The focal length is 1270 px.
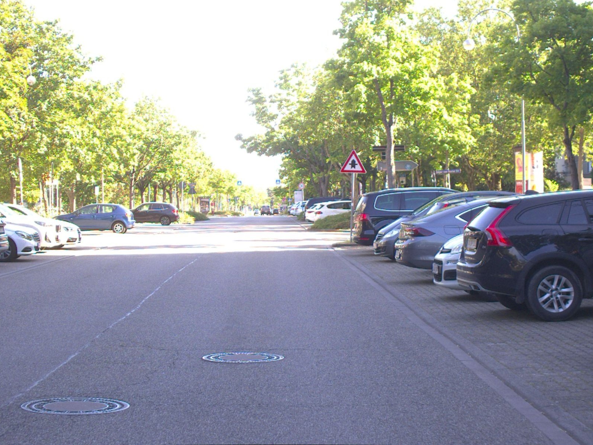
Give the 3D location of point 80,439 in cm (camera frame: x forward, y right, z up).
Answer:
(815, -139, -139)

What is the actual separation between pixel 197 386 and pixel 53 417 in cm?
176

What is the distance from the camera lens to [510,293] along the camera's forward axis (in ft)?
49.7

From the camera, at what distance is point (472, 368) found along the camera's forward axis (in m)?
11.6

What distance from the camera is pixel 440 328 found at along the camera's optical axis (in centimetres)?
1538

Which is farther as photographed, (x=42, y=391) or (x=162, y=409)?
(x=42, y=391)

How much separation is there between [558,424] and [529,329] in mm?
5898

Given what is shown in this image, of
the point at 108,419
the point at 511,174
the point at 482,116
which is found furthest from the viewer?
the point at 511,174

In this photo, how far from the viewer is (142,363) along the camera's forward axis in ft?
39.1

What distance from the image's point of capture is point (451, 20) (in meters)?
79.0

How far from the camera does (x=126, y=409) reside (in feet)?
30.3

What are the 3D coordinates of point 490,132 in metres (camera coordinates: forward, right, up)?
(64.43, 9.80, 4.53)

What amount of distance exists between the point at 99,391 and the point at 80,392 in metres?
0.15

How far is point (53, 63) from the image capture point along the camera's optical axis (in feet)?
195

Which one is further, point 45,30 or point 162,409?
point 45,30

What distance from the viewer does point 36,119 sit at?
172 ft

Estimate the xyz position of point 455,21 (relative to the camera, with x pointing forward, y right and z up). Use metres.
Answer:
(79.21, 9.88, 12.43)

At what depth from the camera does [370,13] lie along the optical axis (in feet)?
138

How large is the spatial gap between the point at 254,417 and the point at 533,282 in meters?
6.66

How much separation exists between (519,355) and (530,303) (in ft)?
8.19

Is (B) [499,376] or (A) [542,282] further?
(A) [542,282]

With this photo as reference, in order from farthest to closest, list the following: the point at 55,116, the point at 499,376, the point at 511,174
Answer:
the point at 511,174 > the point at 55,116 > the point at 499,376

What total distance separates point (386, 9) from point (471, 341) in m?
30.5
